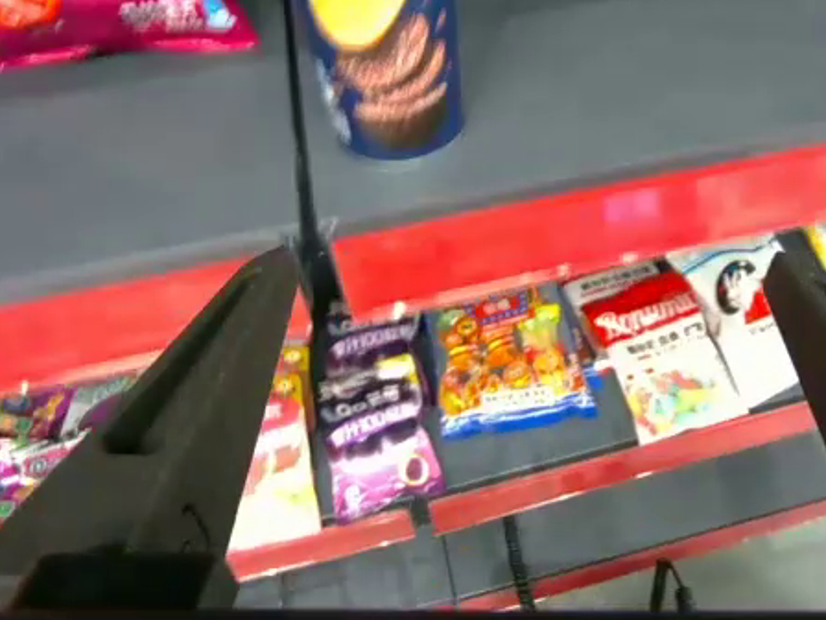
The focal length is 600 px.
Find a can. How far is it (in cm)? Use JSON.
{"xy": [373, 0], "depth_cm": 21.5}
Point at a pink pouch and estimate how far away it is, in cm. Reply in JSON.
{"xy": [54, 10], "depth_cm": 31.2}
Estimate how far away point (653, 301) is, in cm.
67.0
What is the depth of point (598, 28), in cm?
34.2
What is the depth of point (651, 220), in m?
0.280
